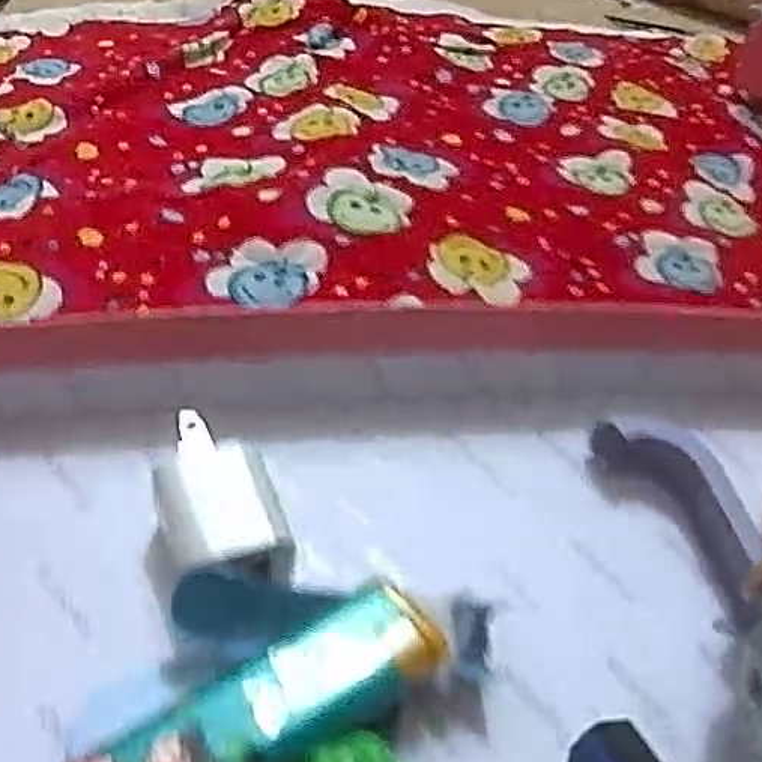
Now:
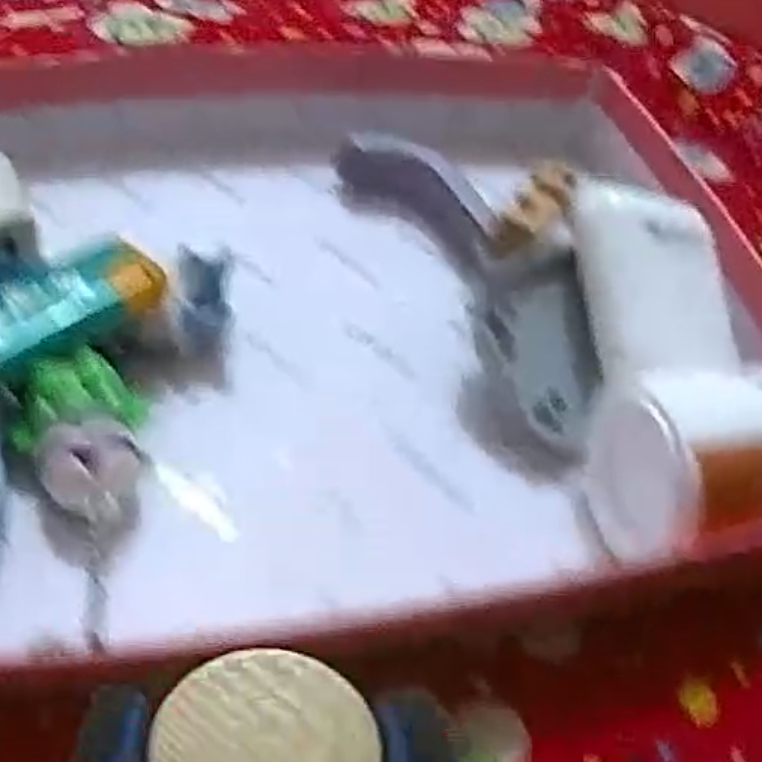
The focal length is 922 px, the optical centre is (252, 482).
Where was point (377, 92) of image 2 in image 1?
[633, 348]
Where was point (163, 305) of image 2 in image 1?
[436, 672]
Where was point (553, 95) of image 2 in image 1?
out of view
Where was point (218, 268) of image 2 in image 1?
[486, 611]
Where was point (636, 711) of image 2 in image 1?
out of view
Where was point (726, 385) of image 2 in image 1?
out of view
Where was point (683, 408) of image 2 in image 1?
out of view
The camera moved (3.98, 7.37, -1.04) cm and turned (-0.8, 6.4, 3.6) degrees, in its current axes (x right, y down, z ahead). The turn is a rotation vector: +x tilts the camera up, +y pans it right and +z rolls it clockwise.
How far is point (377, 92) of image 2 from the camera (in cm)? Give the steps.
Match in image 1: (633, 348)
Lens distortion: too large to triangulate
Depth by eye ≈ 26.4 cm
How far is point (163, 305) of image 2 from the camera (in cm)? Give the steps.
Match in image 1: (436, 672)
Lens distortion: small
Without the rotation = (436, 672) rotated by (0.8, -6.4, -3.6) degrees = (341, 647)
Disparity in y = 647 − 305 = 342 px
Pixels from centre = 647 − 482 = 165 px
Depth = (focal length × move down − pixels from centre × move ahead) / disparity = (922 × 7.37 − 165 × (-1.04)) / 342 = (6795.14 − (-171.6)) / 342 = 6966.74 / 342 = 20.4 cm
